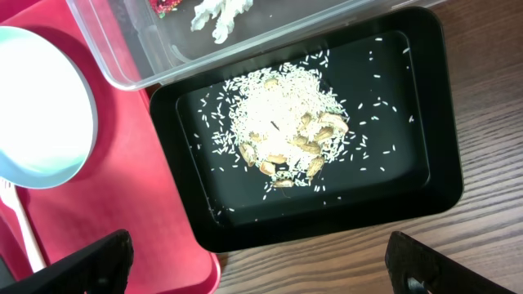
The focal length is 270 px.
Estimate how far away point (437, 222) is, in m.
0.286
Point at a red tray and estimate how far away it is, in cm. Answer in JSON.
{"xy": [120, 194], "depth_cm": 33.0}
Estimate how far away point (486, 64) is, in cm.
24.8
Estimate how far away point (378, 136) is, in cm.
27.2
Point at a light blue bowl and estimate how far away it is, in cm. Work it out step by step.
Position in the image: (47, 106)
Edge pixels: (48, 42), (48, 187)
Apparent span = 187 - 42 = 145 px
Real span ≈ 17.1 cm
Distance = focal length * real span / apparent span = 270 * 17.1 / 145 = 31.8 cm
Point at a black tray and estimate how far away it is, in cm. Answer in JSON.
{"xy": [369, 197], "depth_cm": 28.8}
